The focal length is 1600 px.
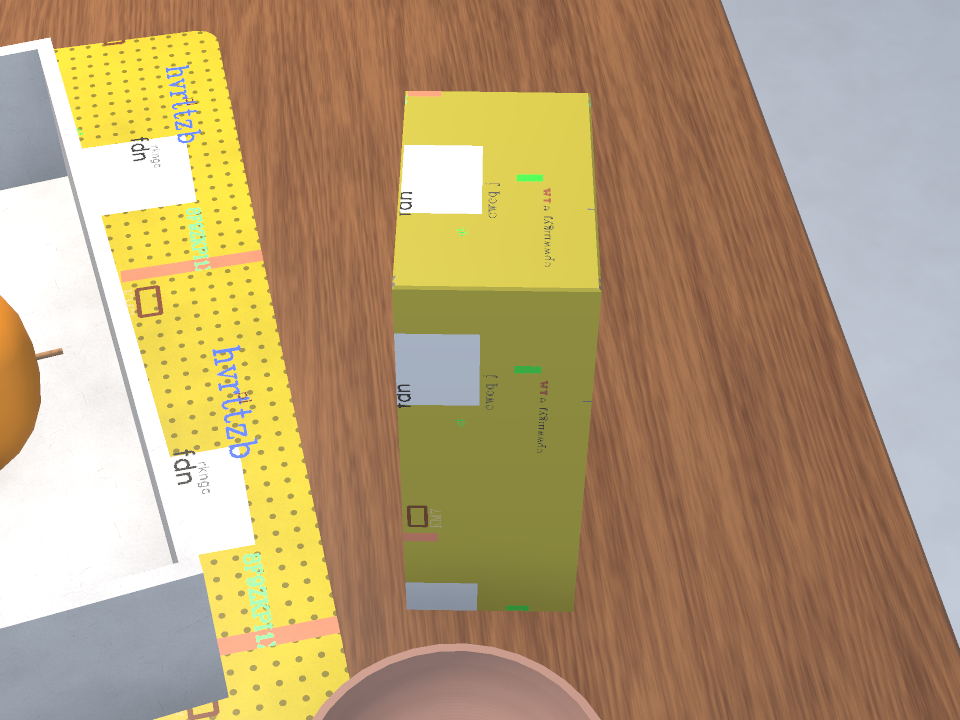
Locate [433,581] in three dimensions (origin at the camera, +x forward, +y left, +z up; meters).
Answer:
(0.572, 0.017, -0.079)

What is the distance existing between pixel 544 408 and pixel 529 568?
8.6cm

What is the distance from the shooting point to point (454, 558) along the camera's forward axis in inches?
22.10

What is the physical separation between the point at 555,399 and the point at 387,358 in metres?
0.184

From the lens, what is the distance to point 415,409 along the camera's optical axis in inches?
19.81

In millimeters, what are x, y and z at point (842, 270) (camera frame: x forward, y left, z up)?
(1700, -386, 95)

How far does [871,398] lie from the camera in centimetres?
157.6

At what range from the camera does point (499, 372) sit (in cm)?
49.0

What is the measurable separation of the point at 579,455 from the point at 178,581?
0.134 m

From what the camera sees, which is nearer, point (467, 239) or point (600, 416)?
point (467, 239)

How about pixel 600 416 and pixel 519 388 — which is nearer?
pixel 519 388

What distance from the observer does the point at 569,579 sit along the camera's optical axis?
1.869 feet

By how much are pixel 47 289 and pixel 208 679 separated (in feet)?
0.731

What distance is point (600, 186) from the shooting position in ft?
2.451

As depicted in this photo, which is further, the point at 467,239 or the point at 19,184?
the point at 19,184

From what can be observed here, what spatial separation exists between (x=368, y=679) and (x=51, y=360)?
0.217m

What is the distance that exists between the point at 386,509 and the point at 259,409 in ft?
0.242

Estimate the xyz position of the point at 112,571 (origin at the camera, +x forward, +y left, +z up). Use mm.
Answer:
(592, 136, -78)

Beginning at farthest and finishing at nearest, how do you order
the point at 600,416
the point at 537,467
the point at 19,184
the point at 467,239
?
the point at 19,184
the point at 600,416
the point at 537,467
the point at 467,239

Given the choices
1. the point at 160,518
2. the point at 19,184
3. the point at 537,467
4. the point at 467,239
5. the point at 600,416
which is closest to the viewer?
the point at 467,239

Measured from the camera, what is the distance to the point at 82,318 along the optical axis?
2.234 ft

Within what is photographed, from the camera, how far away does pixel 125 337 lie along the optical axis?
57.4 centimetres

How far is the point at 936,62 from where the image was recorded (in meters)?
1.950
